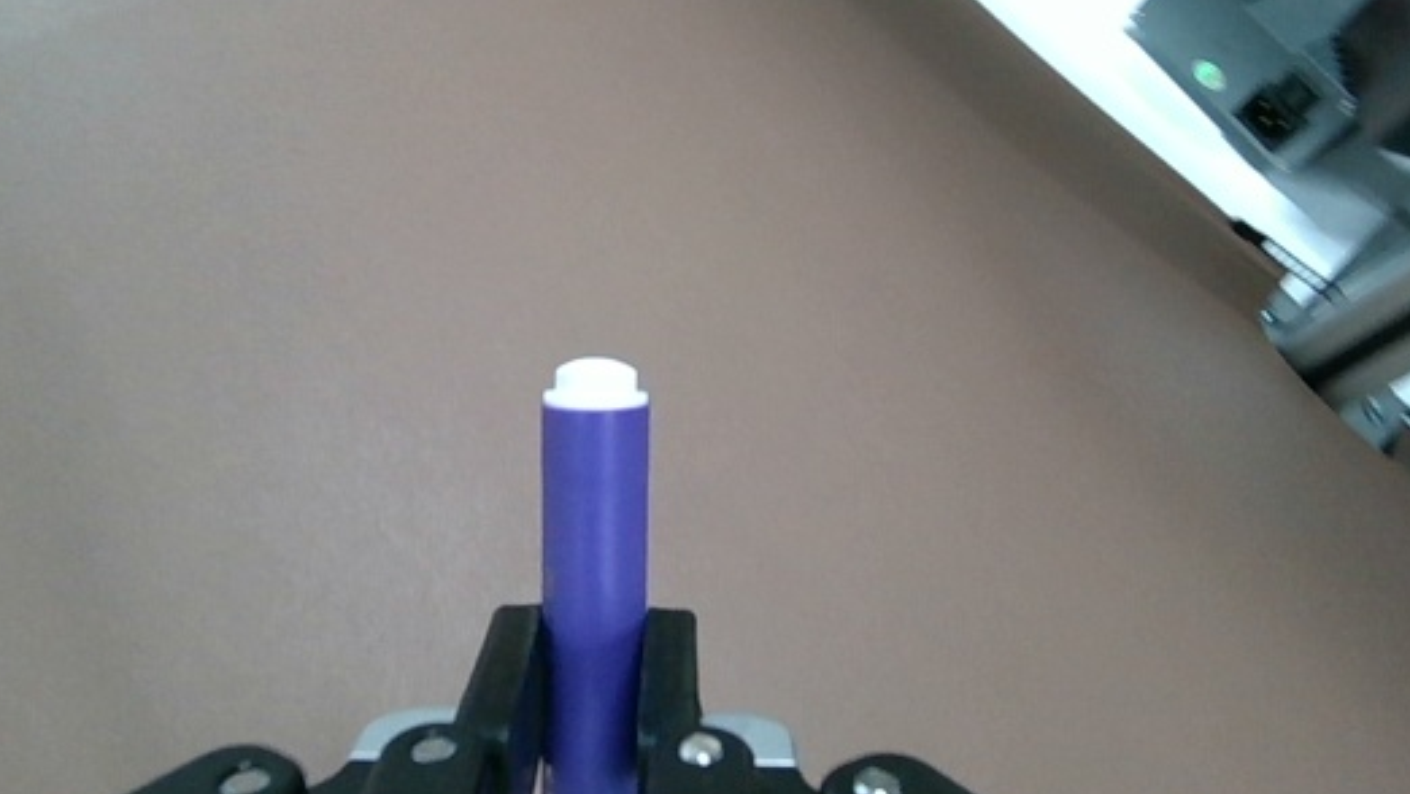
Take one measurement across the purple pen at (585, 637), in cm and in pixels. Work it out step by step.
True size ≈ 1.3 cm
Edge pixels: (549, 637), (641, 637)
Size in the image = 641 - 549 = 92 px
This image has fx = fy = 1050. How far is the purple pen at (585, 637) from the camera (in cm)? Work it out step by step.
Distance = focal length · true size / size in the image = 1050 · 1.3 / 92 = 14.8 cm
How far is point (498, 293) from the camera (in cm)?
39.8
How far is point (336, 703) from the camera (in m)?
0.316
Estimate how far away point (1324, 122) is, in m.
0.501
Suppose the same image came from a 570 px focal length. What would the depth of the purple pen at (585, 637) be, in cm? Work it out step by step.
Distance = focal length · true size / size in the image = 570 · 1.3 / 92 = 8.1 cm
